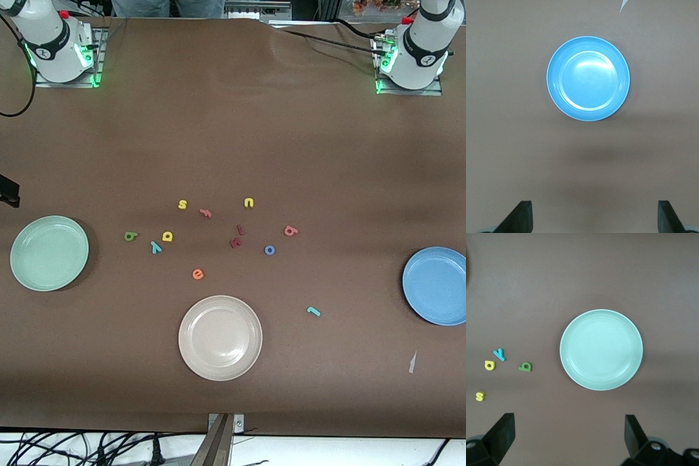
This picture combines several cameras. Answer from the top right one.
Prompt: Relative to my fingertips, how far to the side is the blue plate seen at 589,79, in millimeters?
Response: Looks like 40 millimeters left.

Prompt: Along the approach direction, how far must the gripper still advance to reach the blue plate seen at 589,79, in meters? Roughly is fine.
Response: 0.37 meters from the fingertips.

